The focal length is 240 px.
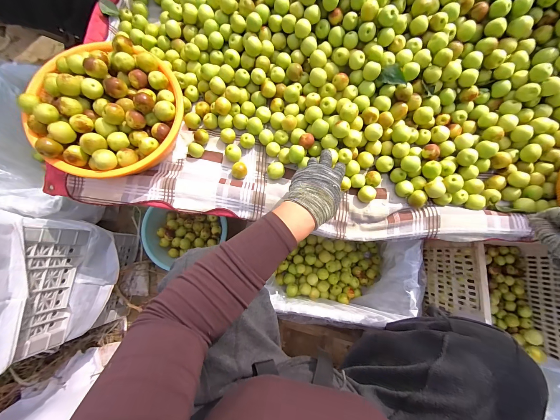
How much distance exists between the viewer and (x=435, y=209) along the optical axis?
0.484 metres

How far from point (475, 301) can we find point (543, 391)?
301mm

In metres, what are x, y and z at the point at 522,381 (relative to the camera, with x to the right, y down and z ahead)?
(0.322, 0.227, 0.314)

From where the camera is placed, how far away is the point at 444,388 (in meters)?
0.345

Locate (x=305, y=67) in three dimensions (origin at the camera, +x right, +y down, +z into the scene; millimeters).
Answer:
(56, -314, 525)

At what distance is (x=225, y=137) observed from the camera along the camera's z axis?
0.506 meters

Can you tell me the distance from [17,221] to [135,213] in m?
0.417

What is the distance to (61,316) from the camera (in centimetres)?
59.3

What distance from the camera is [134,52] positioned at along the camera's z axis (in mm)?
449

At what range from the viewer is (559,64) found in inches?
18.12

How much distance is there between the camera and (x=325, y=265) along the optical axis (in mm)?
723

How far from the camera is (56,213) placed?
0.648m

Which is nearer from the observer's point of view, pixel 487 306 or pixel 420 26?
pixel 420 26

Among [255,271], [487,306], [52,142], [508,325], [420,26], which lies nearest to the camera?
[255,271]

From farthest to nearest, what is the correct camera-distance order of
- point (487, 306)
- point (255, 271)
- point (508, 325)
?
point (508, 325) → point (487, 306) → point (255, 271)

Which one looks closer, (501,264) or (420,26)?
(420,26)

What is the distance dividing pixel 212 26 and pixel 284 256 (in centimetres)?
52.5

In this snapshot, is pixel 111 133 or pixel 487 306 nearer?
pixel 111 133

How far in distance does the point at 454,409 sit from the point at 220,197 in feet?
1.625

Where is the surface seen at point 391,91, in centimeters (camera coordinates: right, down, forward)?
(23.0, -24.4, 48.9)

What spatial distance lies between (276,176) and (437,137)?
1.155ft

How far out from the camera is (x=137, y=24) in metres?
0.549
